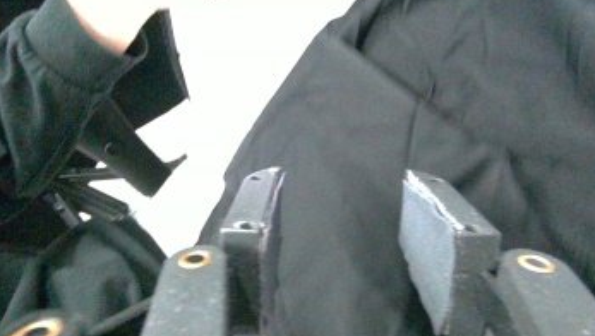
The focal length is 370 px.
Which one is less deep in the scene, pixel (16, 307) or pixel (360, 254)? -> Pixel (360, 254).
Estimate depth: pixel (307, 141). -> 216 mm.
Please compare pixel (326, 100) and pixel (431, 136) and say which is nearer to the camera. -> Pixel (431, 136).
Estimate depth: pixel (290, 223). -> 192 mm.
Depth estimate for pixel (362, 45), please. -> 228 mm.
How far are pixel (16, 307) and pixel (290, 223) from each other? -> 228 mm.
